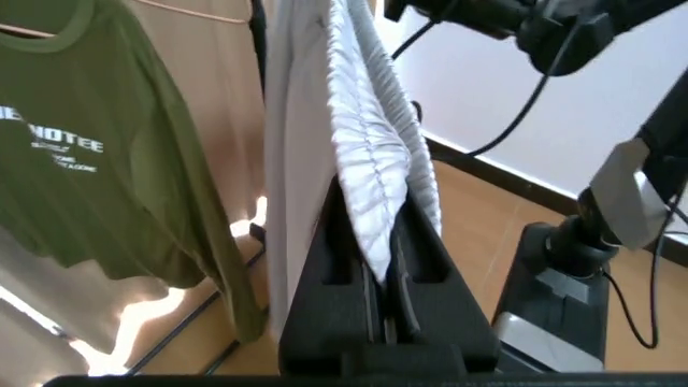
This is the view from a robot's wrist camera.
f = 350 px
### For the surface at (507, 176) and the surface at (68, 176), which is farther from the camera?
surface at (507, 176)

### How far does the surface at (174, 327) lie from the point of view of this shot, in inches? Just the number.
38.8

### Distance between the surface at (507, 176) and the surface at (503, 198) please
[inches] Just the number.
3.6

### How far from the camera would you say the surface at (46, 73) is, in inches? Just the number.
13.9

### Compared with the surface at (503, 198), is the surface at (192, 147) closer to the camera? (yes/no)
yes

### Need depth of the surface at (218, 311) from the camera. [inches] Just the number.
40.5

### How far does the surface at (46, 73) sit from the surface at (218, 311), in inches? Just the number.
32.4

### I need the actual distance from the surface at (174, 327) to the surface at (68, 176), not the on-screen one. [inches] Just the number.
26.0

